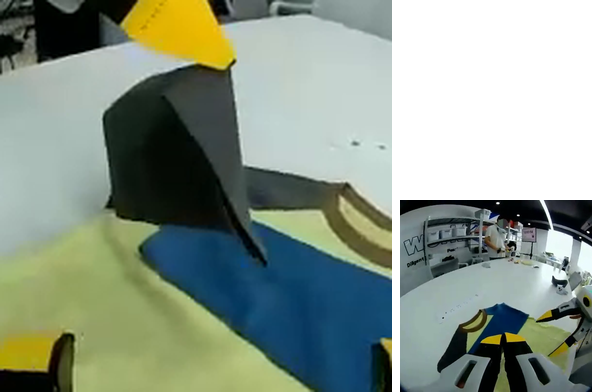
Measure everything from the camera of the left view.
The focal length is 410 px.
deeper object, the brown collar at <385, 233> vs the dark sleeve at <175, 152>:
the brown collar
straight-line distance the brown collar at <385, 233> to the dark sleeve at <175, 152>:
9 inches
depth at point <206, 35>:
6 inches
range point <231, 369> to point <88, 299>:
4 inches
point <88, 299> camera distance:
10 inches
